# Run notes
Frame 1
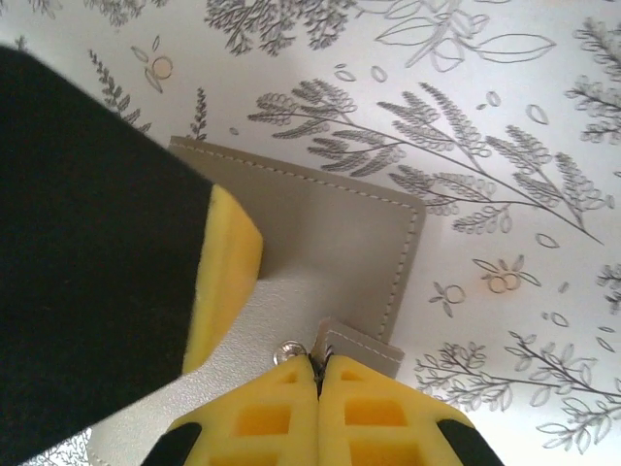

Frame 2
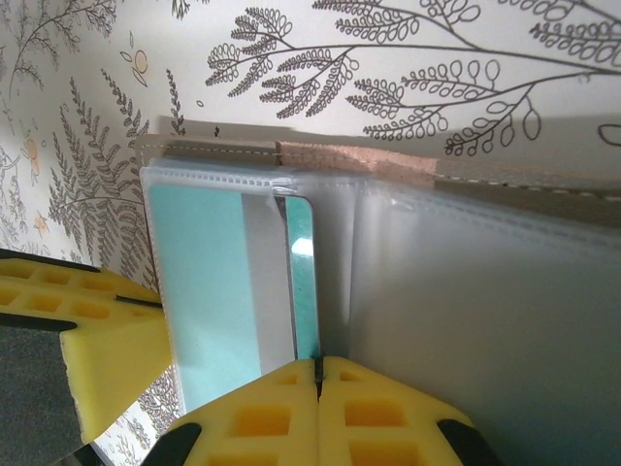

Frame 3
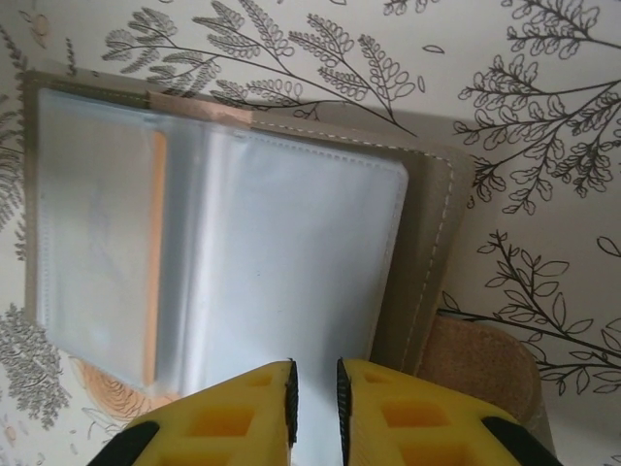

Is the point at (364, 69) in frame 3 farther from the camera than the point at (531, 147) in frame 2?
Yes
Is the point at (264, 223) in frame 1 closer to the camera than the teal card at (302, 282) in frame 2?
No
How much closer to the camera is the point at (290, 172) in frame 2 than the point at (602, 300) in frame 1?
25 millimeters
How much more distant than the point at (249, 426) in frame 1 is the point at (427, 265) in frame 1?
46 millimeters
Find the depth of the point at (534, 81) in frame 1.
109 millimeters
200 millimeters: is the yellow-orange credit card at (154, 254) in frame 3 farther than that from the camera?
No
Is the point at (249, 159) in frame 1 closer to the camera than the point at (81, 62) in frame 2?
Yes
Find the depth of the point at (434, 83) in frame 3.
89 millimeters
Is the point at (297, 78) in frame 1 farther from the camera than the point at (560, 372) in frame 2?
Yes
